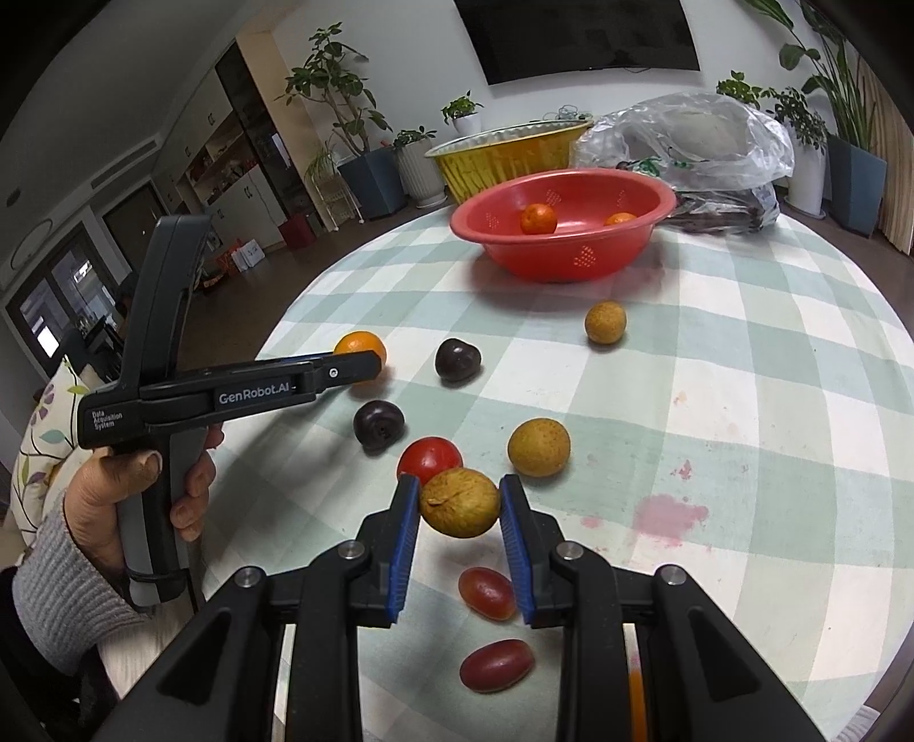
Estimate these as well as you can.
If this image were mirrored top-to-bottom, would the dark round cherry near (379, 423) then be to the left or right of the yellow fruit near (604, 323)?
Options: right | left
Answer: left
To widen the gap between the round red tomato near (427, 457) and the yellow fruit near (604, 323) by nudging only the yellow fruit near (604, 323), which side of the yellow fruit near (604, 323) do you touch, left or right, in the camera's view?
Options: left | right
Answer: left
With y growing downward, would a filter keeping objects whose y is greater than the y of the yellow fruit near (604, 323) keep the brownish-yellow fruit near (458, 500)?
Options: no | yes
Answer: yes
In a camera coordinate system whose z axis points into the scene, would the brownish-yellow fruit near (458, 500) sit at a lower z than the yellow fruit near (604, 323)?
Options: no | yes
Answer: yes
